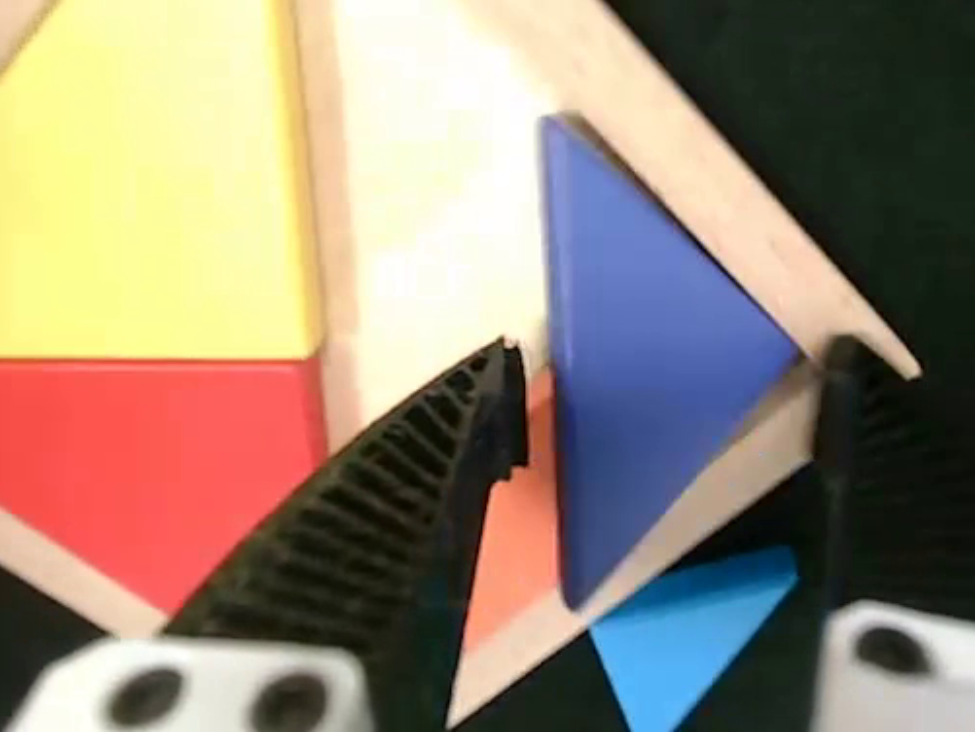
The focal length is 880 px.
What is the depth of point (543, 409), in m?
0.13
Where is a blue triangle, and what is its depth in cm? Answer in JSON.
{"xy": [666, 645], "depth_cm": 14.6}
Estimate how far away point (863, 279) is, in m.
0.13
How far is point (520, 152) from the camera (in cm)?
12.0
